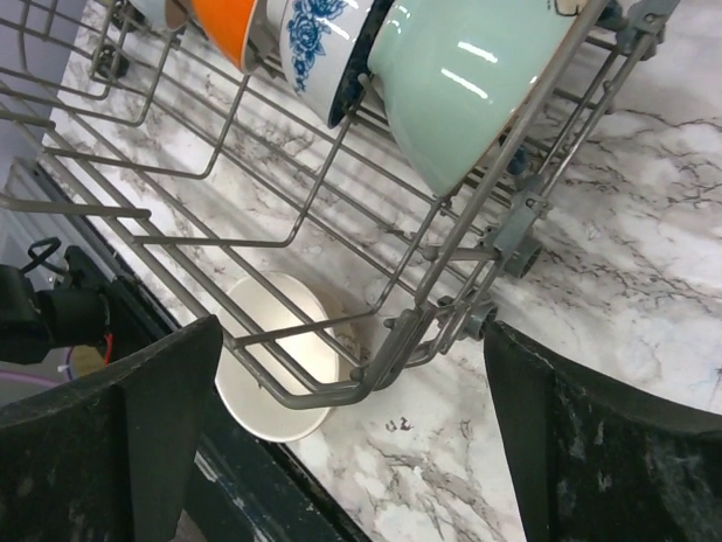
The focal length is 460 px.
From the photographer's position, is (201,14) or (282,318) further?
(282,318)

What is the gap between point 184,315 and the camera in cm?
45.7

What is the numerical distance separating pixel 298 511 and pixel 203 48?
43.0 centimetres

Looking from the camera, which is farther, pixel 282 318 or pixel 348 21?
pixel 282 318

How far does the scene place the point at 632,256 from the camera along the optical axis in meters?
0.258

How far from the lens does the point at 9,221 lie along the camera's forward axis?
2.108ft

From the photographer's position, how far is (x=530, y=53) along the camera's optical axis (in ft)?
0.523

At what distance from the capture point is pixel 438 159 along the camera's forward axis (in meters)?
0.197

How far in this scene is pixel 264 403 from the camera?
344mm

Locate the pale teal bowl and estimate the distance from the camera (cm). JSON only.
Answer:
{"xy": [470, 70], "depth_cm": 17.4}

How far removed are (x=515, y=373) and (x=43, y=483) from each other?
0.100 meters

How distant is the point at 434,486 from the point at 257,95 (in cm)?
34.7

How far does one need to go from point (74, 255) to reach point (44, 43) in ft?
0.881

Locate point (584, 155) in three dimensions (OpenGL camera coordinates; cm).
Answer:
(13.5, 6.9, -27.1)

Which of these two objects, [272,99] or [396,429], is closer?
[396,429]

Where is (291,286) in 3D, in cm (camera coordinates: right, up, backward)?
(-4.9, -1.1, -32.5)

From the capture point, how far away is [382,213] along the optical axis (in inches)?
13.44

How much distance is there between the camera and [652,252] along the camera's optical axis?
253 millimetres
